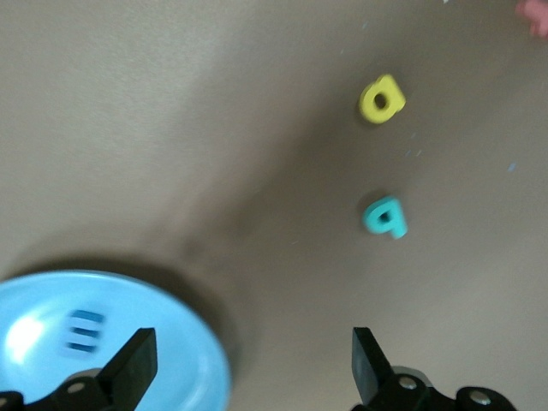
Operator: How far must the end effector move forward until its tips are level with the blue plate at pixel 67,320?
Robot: Around 7 cm
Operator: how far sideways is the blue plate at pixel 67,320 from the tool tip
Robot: Left by 14 cm
